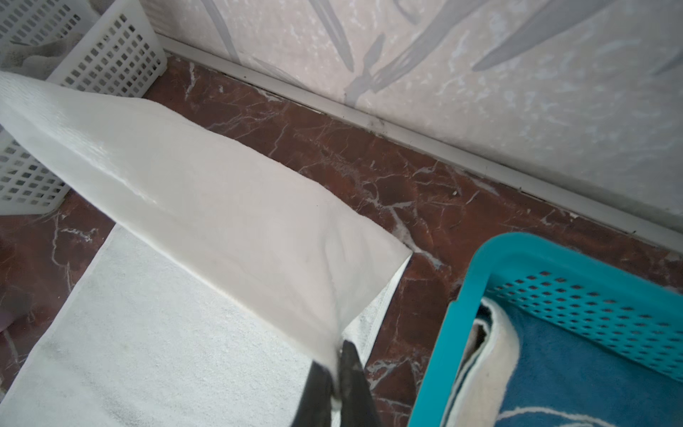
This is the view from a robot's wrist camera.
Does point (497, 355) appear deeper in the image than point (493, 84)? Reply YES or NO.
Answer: NO
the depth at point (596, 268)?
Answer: around 0.160 meters
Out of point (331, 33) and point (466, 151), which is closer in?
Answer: point (331, 33)
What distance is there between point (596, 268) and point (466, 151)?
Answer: around 0.185 meters
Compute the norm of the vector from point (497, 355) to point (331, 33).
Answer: around 0.325 meters
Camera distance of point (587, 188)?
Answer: around 0.278 meters
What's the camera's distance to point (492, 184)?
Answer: around 0.283 meters
